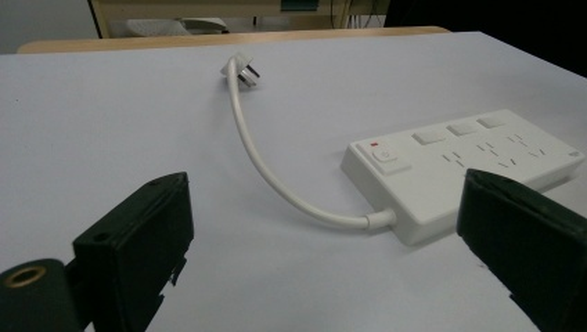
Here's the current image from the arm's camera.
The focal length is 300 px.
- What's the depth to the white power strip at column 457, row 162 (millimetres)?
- roughly 235mm
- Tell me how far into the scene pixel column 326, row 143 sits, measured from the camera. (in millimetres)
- roughly 272mm
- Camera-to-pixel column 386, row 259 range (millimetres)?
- roughly 188mm
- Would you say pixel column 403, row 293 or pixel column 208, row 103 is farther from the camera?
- pixel column 208, row 103
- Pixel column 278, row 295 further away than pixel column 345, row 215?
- no
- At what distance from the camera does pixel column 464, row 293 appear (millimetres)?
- roughly 178mm
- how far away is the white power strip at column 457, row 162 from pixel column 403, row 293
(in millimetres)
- roughly 119mm
